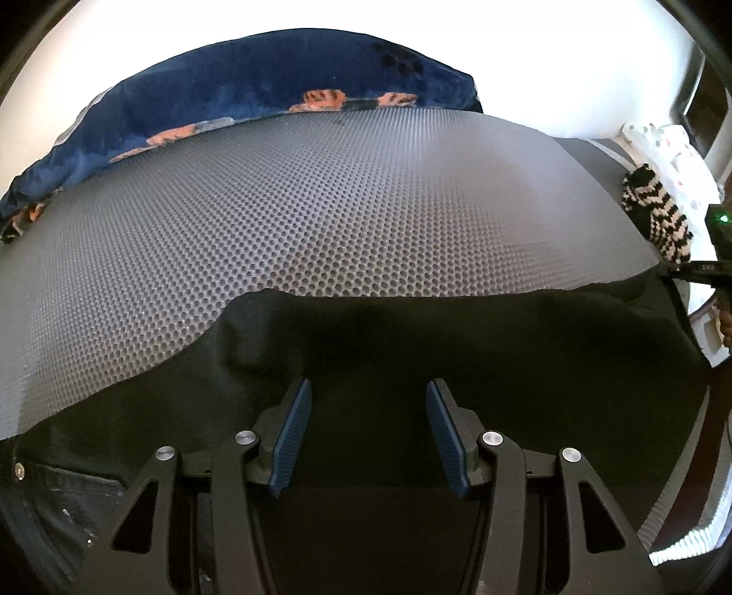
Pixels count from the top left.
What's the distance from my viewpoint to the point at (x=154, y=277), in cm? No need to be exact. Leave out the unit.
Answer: 16
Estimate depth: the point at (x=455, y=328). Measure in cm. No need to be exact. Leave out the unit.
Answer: 14
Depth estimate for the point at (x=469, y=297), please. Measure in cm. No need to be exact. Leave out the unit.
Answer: 16
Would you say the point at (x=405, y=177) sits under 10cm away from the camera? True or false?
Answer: false
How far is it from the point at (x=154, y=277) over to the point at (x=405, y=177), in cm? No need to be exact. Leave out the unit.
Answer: 22
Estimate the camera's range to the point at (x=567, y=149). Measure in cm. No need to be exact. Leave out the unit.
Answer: 44
